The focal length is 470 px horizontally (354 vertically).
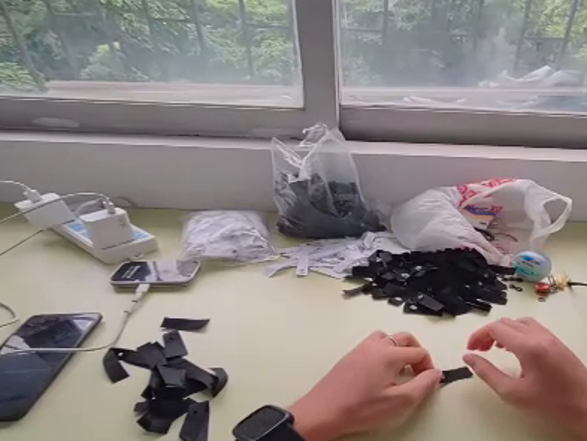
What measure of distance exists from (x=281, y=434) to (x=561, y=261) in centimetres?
49.4

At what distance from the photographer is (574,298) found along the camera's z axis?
52.1 cm

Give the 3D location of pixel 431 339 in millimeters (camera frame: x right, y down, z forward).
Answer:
(149, 171, 481)

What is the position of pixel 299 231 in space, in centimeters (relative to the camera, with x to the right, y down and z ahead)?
(1.4, 2.2, 71.6)

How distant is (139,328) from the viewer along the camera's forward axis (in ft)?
1.834

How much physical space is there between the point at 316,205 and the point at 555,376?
1.344 ft

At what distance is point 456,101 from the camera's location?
0.956 m

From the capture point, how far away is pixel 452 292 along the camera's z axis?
54.3 cm

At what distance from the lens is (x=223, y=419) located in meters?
0.428

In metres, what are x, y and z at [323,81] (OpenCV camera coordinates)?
(0.051, -0.276, 0.728)

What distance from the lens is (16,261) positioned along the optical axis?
0.733m

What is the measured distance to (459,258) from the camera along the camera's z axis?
0.604m

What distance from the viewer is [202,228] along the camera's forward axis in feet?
2.329

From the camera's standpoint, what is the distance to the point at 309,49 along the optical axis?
2.316 feet

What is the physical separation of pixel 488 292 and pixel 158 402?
377 millimetres
